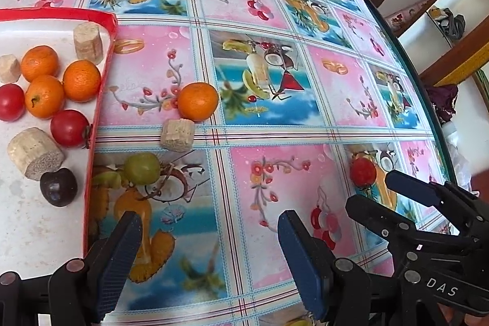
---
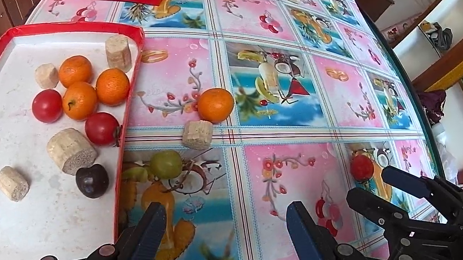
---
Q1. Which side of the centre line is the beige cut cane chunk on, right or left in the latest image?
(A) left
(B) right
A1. A

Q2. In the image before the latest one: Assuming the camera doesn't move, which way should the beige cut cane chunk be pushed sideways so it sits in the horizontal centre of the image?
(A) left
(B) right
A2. B

